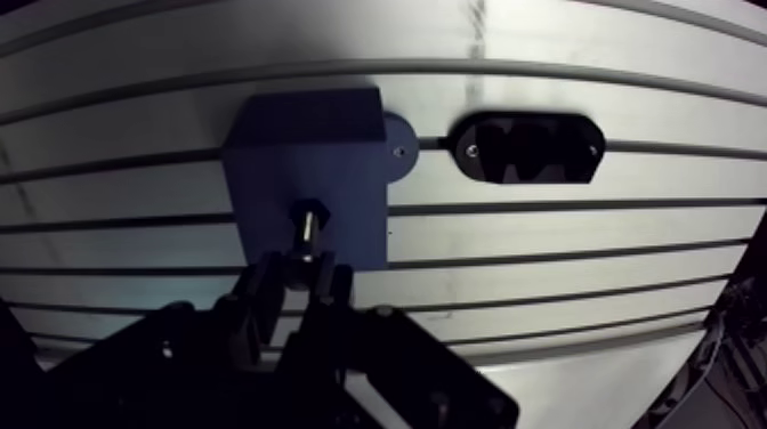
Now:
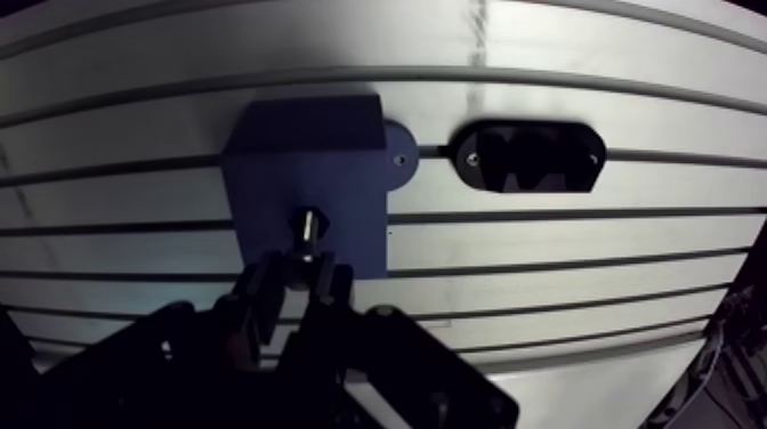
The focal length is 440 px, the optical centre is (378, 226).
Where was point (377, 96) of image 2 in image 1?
[376, 89]
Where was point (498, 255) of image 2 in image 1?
[498, 246]
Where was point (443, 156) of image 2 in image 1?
[443, 148]
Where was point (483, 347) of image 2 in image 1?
[484, 338]
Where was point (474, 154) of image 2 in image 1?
[473, 146]
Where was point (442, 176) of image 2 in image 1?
[441, 168]
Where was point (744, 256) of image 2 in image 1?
[744, 247]
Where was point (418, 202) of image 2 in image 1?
[418, 194]
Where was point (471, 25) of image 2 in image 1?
[470, 18]
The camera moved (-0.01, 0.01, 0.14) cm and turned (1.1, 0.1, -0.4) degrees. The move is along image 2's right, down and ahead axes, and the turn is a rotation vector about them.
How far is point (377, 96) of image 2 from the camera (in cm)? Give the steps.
Match in image 1: (376, 89)
Lens distortion: small
With the camera's turn undone = (376, 89) rotated by (-1.1, -0.1, 0.4) degrees = (376, 98)
Parallax in y = 98 - 96 = 2 px, too small to triangulate
Depth by eye ≈ 23.6 cm
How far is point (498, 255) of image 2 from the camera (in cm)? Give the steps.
Match in image 1: (498, 246)
Lens distortion: small
With the camera's turn undone = (498, 246) rotated by (-1.1, -0.1, 0.4) degrees = (497, 255)
Parallax in x = 497 - 498 = -1 px, too small to triangulate
Depth by eye ≈ 31.5 cm
